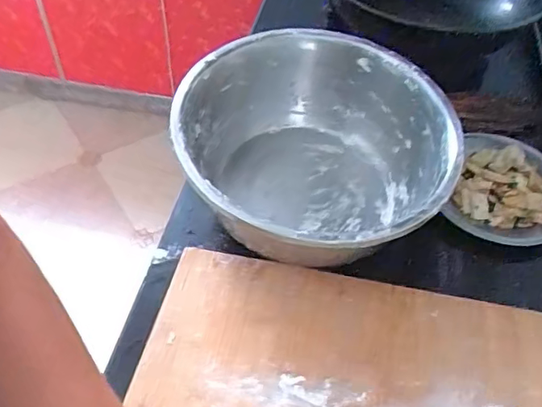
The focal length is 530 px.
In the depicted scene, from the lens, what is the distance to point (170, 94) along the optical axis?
2.047 meters

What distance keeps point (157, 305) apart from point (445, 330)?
33.1cm

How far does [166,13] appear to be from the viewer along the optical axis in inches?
74.48

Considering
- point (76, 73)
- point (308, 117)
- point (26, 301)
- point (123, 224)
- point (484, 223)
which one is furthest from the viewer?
point (76, 73)

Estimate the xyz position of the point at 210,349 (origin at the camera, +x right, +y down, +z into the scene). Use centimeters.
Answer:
(-6.6, 15.7, 57.7)

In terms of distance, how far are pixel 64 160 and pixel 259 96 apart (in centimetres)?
148.7

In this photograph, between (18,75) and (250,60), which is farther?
(18,75)

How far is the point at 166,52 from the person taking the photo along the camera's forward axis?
6.584 feet

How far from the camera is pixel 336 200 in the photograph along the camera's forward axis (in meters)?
0.738

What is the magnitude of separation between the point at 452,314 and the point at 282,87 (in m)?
0.399

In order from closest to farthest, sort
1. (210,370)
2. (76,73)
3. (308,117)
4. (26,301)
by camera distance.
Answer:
(26,301)
(210,370)
(308,117)
(76,73)

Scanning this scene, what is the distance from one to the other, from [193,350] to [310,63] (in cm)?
43.5

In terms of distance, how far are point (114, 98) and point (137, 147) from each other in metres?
0.334

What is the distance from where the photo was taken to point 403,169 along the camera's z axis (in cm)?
75.5

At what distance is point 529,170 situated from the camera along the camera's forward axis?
0.748 metres

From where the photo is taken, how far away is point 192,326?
59.7 cm

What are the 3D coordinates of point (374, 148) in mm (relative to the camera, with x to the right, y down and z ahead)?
(153, -81, 790)

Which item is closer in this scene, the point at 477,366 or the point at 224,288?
the point at 477,366

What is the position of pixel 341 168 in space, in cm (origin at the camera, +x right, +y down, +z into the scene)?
(10.3, -5.1, 77.8)

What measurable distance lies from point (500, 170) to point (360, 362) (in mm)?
370

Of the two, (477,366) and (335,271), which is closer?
(477,366)

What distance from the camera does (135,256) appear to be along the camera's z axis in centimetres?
175.4

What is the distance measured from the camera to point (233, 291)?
2.063 ft
